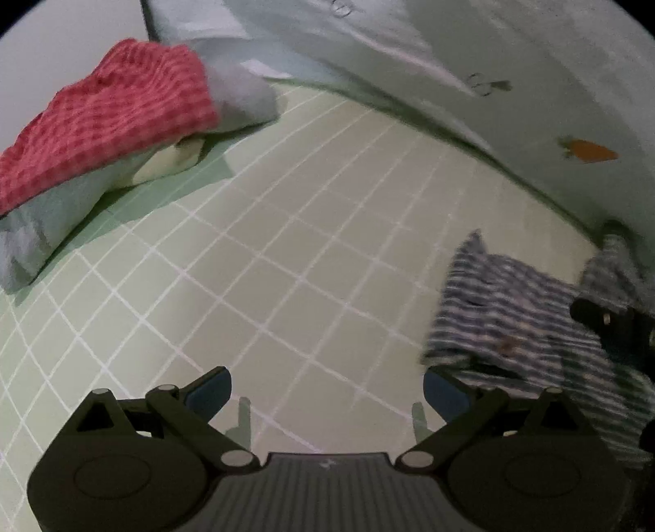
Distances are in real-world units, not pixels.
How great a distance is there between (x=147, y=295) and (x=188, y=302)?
0.036 m

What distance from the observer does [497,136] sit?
0.283m

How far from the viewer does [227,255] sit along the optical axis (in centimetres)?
22.5

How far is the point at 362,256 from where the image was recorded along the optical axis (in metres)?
0.236

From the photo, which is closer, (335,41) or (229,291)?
(229,291)

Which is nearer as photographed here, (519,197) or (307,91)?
(519,197)

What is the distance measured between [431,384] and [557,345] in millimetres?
153

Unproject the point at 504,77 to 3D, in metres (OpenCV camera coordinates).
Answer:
(0.183, -0.229, 0.216)

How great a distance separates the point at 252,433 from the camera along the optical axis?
16.8cm

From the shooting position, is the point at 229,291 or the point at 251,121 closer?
the point at 229,291

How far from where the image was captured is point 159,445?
0.059 metres

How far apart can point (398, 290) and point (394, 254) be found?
0.033 meters

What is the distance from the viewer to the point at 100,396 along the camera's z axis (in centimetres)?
7.6

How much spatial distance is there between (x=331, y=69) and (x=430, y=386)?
411mm

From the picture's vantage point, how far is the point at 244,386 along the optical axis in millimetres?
181

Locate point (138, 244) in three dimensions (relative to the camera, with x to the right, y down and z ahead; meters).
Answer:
(-0.161, -0.045, 0.221)

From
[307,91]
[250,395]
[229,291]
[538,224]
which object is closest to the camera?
[250,395]

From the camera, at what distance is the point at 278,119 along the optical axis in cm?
32.0

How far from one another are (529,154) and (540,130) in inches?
1.53

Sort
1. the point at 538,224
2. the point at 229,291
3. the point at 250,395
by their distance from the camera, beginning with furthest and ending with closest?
the point at 538,224 → the point at 229,291 → the point at 250,395

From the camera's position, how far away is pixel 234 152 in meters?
0.284

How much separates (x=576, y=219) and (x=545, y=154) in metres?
0.111

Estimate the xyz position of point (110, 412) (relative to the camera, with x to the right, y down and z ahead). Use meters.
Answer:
(-0.064, 0.034, 0.069)
